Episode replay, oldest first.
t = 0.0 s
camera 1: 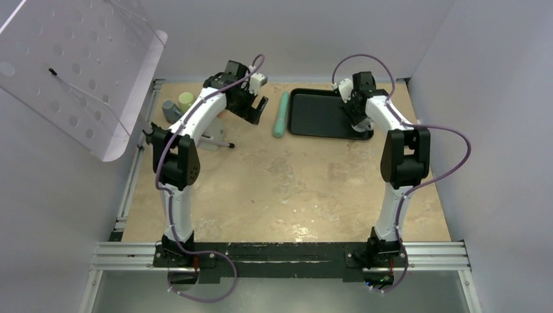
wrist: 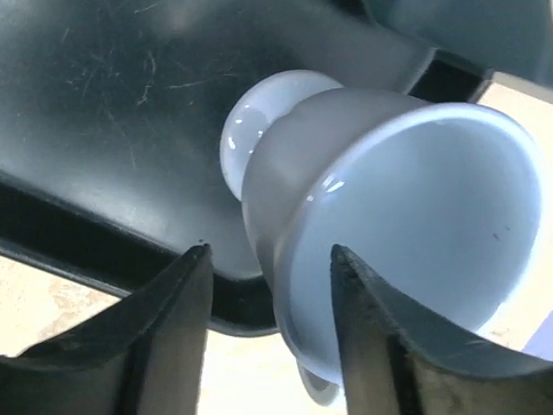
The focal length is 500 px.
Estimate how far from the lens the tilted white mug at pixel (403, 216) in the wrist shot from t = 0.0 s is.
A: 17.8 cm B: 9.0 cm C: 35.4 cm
A
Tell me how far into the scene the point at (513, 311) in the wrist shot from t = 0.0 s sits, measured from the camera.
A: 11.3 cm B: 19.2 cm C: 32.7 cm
C
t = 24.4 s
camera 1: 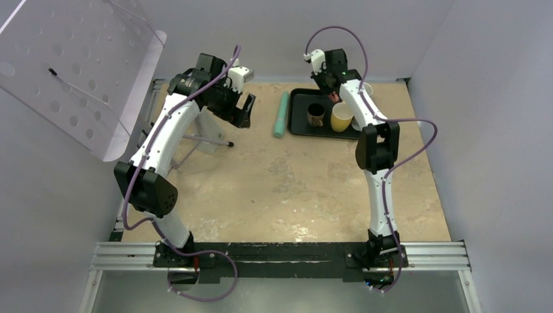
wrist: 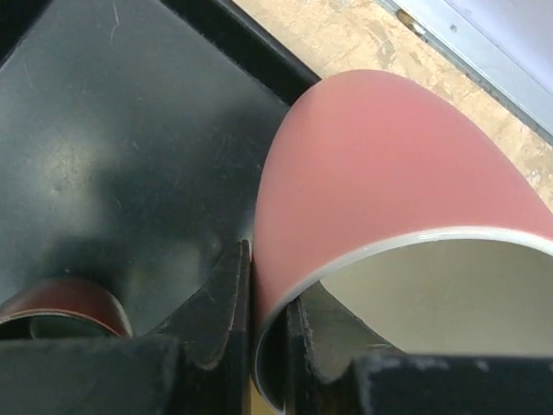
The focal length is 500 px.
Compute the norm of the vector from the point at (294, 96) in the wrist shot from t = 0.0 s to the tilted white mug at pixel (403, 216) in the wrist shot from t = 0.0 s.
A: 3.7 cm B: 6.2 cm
B
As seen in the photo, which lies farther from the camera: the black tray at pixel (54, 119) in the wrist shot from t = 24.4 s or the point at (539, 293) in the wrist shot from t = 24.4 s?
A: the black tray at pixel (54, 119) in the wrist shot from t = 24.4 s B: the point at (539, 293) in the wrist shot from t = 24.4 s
A
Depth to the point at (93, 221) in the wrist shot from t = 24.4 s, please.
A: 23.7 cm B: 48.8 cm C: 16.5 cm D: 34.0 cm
A
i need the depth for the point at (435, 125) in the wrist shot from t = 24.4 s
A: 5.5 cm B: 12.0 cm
B
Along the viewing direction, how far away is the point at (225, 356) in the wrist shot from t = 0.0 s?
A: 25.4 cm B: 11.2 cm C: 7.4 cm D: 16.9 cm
A
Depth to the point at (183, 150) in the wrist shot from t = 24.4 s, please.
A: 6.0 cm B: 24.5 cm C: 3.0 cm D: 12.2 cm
B
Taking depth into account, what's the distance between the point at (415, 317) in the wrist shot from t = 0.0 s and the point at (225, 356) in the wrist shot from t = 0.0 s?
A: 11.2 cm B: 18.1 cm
B
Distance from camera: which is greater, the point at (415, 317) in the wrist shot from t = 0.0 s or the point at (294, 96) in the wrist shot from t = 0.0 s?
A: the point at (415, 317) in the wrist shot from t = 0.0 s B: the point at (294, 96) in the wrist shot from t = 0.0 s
B
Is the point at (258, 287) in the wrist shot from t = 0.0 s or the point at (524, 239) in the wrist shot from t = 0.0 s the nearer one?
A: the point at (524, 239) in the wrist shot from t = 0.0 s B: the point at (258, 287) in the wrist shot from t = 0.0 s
A
